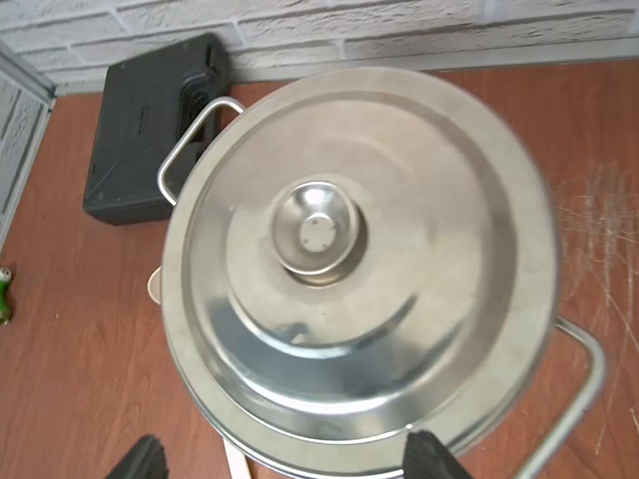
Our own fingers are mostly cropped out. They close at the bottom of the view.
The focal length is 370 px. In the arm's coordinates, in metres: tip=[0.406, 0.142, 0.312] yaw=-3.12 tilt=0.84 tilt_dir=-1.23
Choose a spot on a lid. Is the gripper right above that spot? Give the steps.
Lid: at (358, 256)
Going straight down, the gripper lands at: (367, 418)
Gap right in the picture ~ 0.002 m
Gap up in the picture ~ 0.085 m
Picture right, in the arm's axes = (cos(yaw), sin(yaw)) = (cos(-3.12), sin(-3.12)) = (-1.000, -0.022)
Picture up, in the arm's axes = (-sin(yaw), cos(yaw)) = (0.022, -1.000)
Move = gap right * picture right + gap up * picture up = 0.002 * (-1.000, -0.022) + 0.085 * (0.022, -1.000) = (0.000, -0.085) m
Target = tip + move = (0.406, 0.142) + (0.000, -0.085) = (0.406, 0.057) m
Length of the move = sqrt(0.000**2 + (-0.085)**2) = 0.085 m
Lined up (within 0.02 m)? 0.085 >= 0.02, so no
